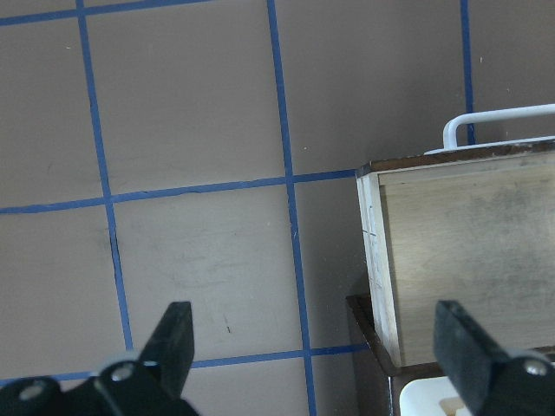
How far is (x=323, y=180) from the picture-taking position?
0.525 m

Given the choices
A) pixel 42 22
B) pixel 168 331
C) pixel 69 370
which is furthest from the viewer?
pixel 69 370

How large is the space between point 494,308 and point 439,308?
12.78 inches

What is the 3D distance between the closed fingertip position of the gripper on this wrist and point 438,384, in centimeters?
21.8

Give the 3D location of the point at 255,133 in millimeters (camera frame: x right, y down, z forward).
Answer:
(-37, -94, 519)

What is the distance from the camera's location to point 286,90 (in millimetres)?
515

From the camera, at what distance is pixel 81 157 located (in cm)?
52.1

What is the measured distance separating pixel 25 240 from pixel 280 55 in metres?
0.409

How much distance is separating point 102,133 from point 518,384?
53.1 centimetres

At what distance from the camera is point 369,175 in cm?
35.7

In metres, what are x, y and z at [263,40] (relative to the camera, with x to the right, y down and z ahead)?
(-0.027, -0.210, 0.509)

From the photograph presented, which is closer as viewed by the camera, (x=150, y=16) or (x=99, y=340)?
(x=150, y=16)

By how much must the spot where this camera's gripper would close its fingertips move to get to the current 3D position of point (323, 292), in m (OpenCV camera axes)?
(0.040, 0.075, 0.378)

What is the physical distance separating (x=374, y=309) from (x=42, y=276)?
0.430 metres

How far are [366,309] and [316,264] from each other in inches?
3.54

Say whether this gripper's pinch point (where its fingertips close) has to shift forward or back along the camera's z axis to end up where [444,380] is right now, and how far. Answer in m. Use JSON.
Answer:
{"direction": "forward", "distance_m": 0.162}

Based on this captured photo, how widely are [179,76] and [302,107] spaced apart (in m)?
0.159

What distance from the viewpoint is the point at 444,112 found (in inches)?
20.41

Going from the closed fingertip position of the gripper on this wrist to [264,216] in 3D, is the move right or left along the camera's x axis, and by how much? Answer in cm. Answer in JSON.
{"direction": "left", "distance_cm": 3.8}

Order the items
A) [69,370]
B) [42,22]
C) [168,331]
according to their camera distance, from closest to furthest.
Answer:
[168,331]
[42,22]
[69,370]

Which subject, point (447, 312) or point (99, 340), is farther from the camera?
point (99, 340)

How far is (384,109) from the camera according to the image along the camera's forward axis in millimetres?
518

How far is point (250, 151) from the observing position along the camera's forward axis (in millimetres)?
521

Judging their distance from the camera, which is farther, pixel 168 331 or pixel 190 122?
pixel 190 122

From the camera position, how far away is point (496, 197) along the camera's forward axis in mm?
411

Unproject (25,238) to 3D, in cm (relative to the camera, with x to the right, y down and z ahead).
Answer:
(-33.9, 4.2, 53.0)

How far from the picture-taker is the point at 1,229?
529 millimetres
